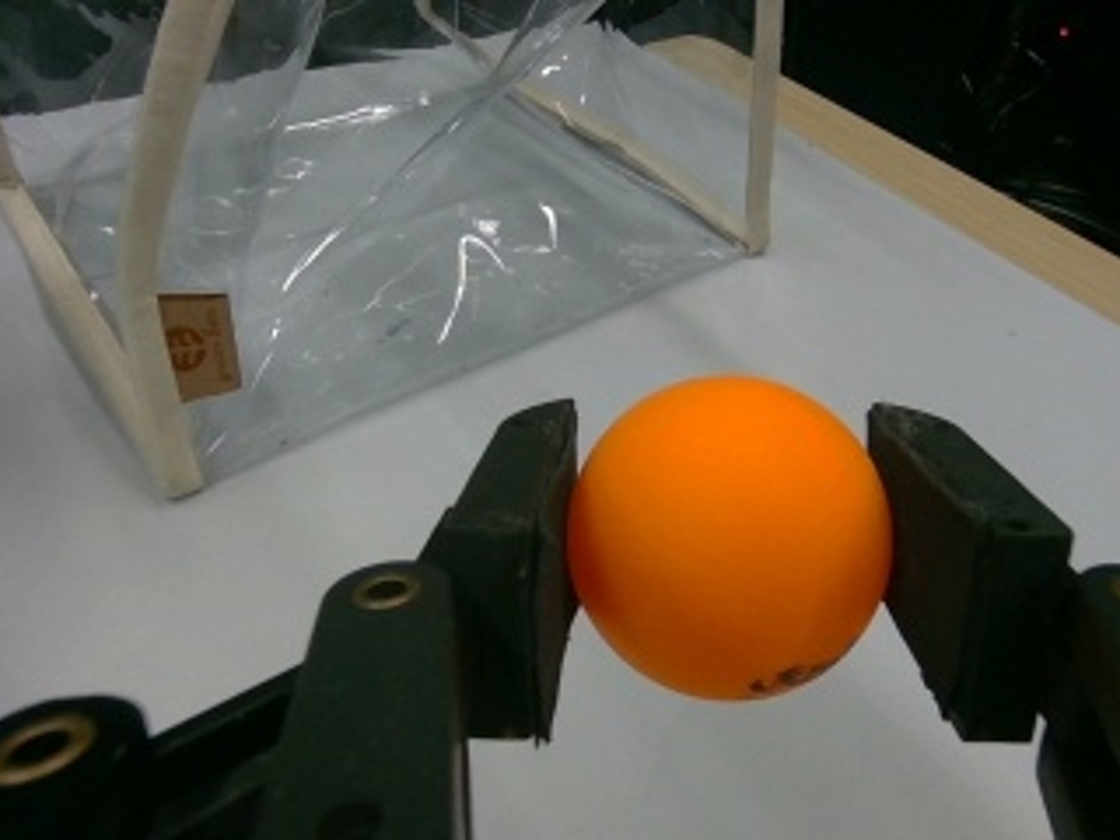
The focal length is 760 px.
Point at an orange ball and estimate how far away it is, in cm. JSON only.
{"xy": [729, 530], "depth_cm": 7.2}
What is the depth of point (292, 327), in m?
0.280
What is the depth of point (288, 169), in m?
0.356
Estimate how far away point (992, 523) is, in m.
0.070
